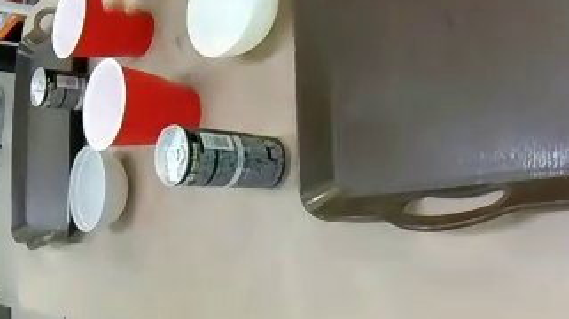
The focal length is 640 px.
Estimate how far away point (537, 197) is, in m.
0.38
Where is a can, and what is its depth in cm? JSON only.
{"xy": [194, 155], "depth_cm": 52.7}
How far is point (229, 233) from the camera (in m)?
0.67
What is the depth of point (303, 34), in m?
0.55
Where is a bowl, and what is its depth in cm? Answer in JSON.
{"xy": [233, 2], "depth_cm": 59.6}
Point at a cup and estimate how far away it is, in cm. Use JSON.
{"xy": [130, 105], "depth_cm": 64.0}
